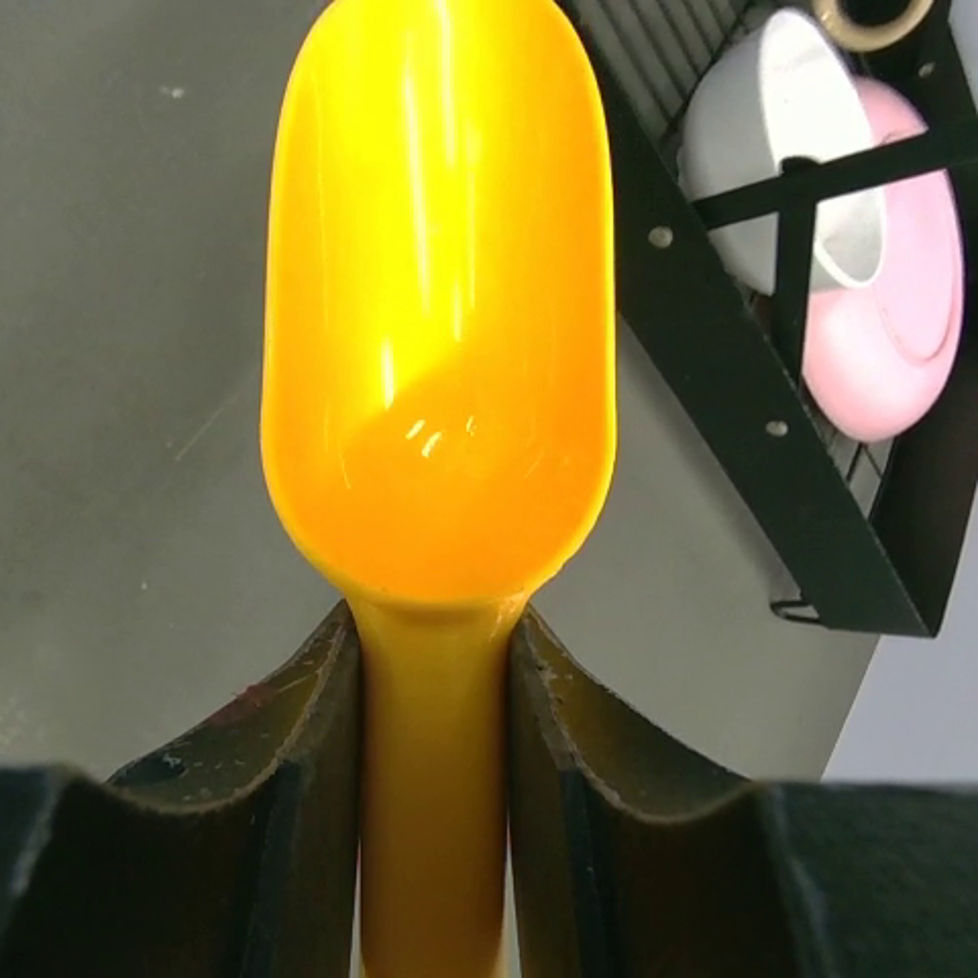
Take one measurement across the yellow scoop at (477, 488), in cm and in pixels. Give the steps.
Physical size ≈ 4.9 cm
Opposite edges: (269, 488), (606, 488)
Size in pixels = 606 - 269 = 337 px
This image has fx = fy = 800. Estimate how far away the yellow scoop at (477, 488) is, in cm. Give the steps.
Distance = focal length × physical size / size in pixels = 800 × 4.9 / 337 = 11.6 cm
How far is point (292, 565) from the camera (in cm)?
26.0
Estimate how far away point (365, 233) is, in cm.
12.5
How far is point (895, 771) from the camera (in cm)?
46.7
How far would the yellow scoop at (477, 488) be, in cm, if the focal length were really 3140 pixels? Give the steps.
Distance = focal length × physical size / size in pixels = 3140 × 4.9 / 337 = 45.7 cm
